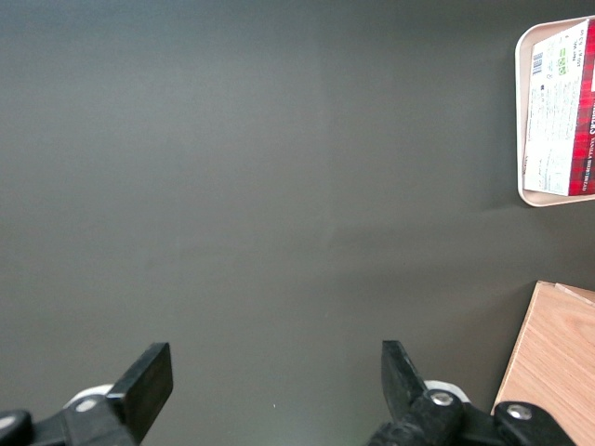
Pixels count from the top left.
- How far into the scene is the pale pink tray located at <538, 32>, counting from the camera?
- 49.6 cm.
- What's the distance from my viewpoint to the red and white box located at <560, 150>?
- 45.4 cm.
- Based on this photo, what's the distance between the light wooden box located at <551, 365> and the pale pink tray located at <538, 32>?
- 47.3 cm.
